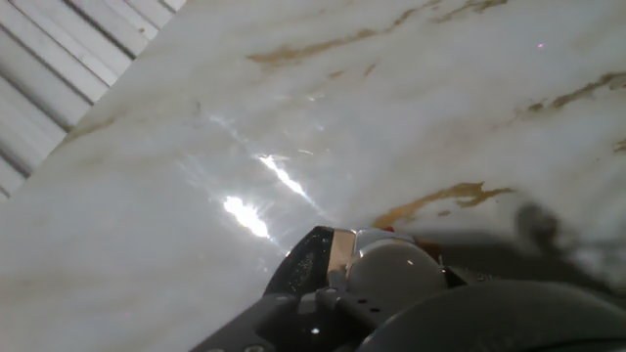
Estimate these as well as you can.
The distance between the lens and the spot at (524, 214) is 32.1 cm.
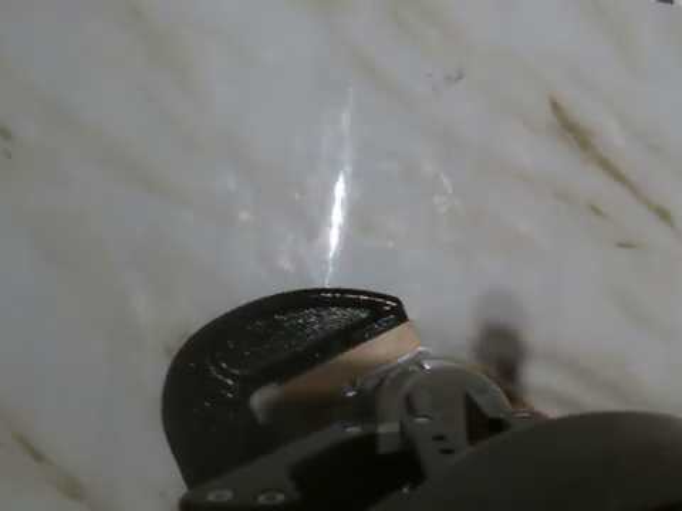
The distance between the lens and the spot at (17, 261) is 33.6 cm.
